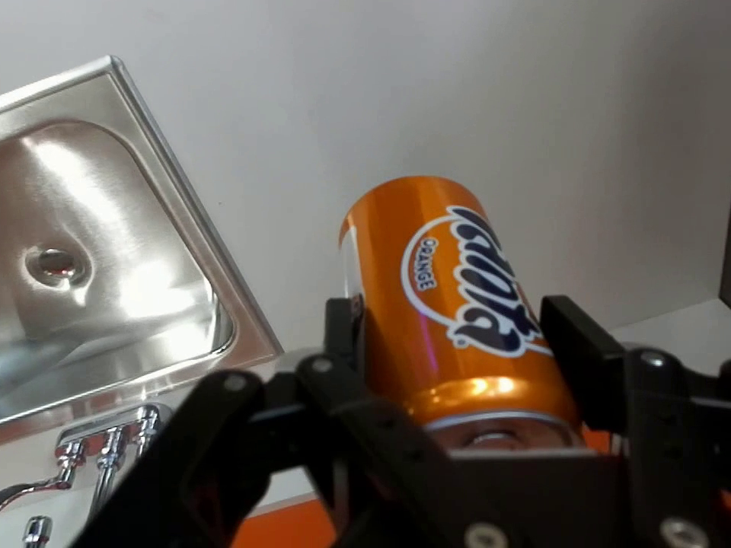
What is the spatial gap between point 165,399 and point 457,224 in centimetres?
59.7

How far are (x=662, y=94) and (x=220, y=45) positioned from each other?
1.318 feet

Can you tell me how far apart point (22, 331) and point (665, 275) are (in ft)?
2.615

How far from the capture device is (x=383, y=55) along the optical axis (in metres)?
0.466

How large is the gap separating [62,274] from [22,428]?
0.197 m

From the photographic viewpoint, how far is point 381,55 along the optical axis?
1.527 ft

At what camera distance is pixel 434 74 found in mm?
481

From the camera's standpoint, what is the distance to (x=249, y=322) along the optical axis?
2.030 ft

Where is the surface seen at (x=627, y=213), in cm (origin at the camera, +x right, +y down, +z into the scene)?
(27.9, -6.5, 60.2)

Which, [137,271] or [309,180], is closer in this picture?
[309,180]

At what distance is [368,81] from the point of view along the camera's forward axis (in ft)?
1.563

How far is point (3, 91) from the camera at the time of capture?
438 mm

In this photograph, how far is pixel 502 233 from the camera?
595 mm

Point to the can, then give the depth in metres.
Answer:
(432, 266), 0.155 metres

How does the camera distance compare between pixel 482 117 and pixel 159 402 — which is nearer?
pixel 482 117

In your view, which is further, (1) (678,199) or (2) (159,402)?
(2) (159,402)

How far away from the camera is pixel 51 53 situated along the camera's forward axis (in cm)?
42.8

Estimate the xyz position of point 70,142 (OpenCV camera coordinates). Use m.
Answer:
(-0.303, -0.135, 0.560)
